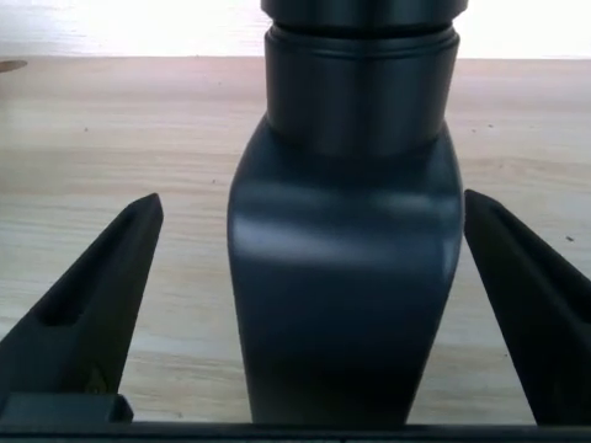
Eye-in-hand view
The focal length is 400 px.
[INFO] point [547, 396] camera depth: 0.085m
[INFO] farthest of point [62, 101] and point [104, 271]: point [62, 101]
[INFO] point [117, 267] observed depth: 0.093m
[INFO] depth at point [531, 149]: 0.268m
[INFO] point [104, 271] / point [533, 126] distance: 0.306m
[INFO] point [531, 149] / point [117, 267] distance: 0.269m
